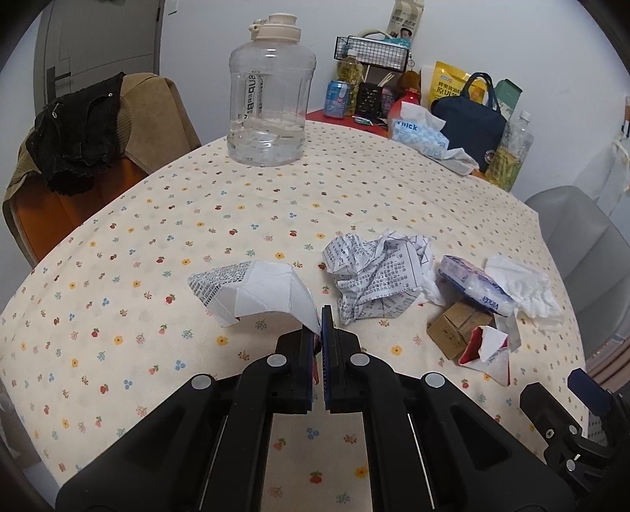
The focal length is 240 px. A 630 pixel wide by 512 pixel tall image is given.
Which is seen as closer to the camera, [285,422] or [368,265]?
[285,422]

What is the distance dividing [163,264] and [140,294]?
0.035m

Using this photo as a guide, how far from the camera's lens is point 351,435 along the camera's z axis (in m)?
0.109

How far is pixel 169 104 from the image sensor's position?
0.374 metres

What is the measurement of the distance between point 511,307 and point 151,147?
59.3 centimetres

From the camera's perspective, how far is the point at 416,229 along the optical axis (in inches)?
10.35

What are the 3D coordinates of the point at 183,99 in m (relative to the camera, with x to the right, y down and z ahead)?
(-0.781, -0.912, 1.074)

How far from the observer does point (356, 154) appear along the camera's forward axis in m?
0.405

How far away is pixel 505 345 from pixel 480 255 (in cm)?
15.0

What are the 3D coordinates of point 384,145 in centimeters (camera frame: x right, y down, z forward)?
(15.0, -22.9, 47.1)

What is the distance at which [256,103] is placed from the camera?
10.54 inches

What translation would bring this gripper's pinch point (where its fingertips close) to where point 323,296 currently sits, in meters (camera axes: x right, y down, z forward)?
(0.007, -0.002, 0.049)

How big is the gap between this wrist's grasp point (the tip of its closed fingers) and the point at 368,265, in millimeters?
44

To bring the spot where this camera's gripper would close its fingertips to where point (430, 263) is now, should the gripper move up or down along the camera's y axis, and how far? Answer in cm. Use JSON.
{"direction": "up", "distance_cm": 2.8}

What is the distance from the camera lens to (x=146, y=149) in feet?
1.211

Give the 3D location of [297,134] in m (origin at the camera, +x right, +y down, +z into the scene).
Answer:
(-0.026, -0.170, 0.322)

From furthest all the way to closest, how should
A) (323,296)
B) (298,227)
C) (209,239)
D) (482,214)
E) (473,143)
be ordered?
(473,143) > (482,214) > (298,227) > (209,239) > (323,296)

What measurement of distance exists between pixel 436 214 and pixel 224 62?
124.6 centimetres

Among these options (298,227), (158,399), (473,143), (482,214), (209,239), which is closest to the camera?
(158,399)

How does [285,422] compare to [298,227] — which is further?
[298,227]

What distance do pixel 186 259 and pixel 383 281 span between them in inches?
6.09

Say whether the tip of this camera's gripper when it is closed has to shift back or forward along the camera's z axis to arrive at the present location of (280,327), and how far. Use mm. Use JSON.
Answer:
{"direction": "forward", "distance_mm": 26}

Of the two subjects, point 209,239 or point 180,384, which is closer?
point 180,384

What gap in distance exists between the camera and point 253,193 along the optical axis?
0.873 ft

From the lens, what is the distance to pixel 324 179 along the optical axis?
315mm

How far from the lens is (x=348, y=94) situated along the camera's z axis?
0.569m
